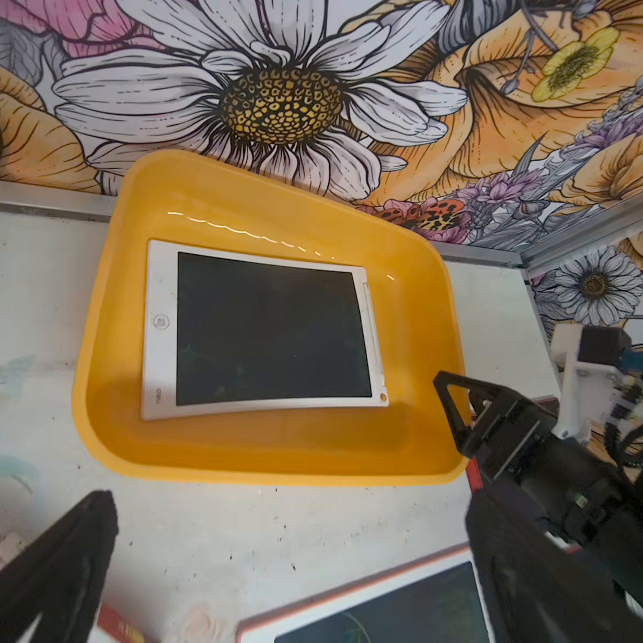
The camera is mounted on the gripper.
What lateral offset separates the white-framed tablet at (261, 335) from the gripper's fingertips (inches)? Answer in JSON. Positive means right.
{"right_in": -1.3}
After a 15in push forward along its pointing axis, is the end effector still shy of the white-framed tablet at (261, 335)? Answer in JSON.
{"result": false}
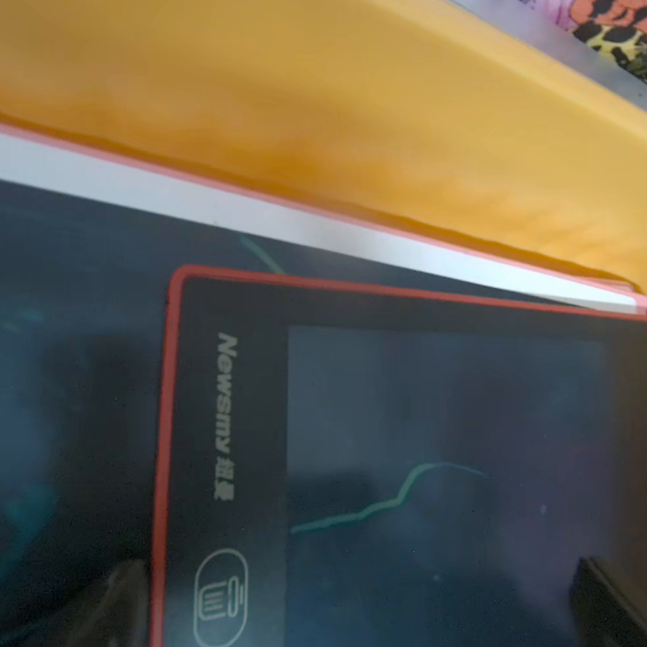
What lateral offset separates the red-framed tablet at (407, 447) from the gripper's fingertips (inches)? Answer in JSON. Positive means right.
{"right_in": 0.5}
After a 0.7in push forward along its pointing axis, is the end effector still shy of the red-framed tablet at (407, 447)? Answer in JSON.
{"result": true}
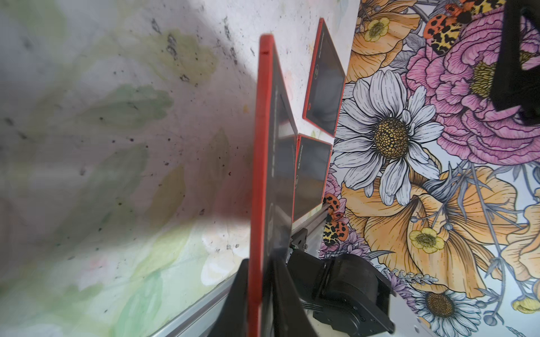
What lateral offset separates the red-framed tablet at (327, 74) from the gripper's fingertips (inches)? Answer in JSON. Use signs: + is right.
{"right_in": 4.6}
After a 23in push forward along its pointing axis, is the end effector still shy of the red-framed tablet at (327, 74)? Answer in JSON.
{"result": false}
